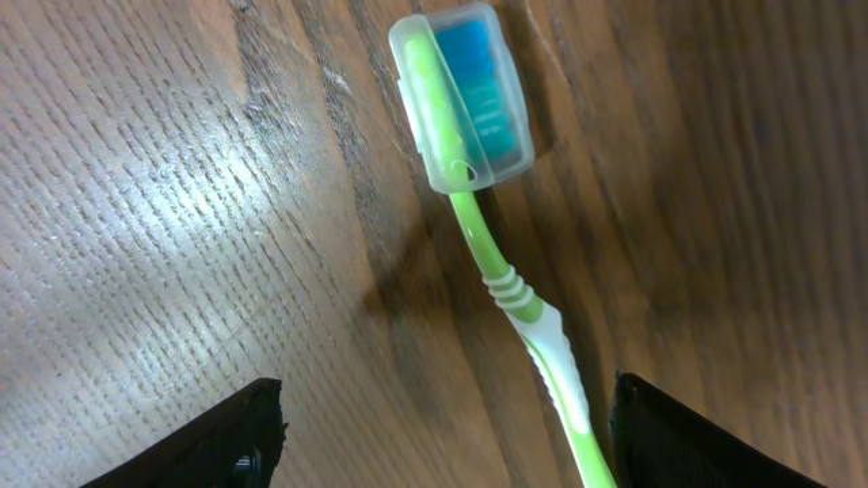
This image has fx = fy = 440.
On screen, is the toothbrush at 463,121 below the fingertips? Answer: No.
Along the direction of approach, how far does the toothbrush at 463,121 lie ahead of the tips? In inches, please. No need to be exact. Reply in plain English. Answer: In the pointing direction, the distance still to close between the jaws and the toothbrush at 463,121 is 1 in.
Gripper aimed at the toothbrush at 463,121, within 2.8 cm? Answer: no
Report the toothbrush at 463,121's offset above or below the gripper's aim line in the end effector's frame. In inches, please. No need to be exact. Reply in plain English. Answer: The up/down move of the end effector in its own frame that lines it up with the toothbrush at 463,121 is 2 in up.
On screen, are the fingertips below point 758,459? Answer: No.
